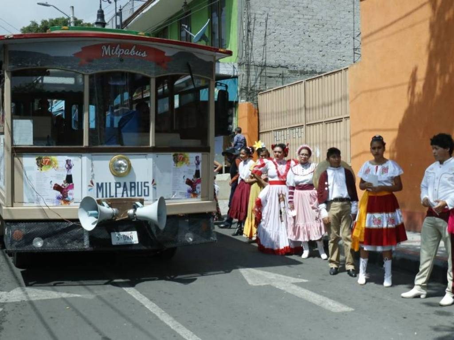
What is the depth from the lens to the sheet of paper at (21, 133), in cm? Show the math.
Edges: (22, 119), (22, 145)
Physical size across the view: about 32.4 cm
Size in the image = 145 - 119 = 26 px
Focal length: about 600 px
Depth = focal length * physical size / size in the image = 600 * 32.4 / 26 = 747.7 cm
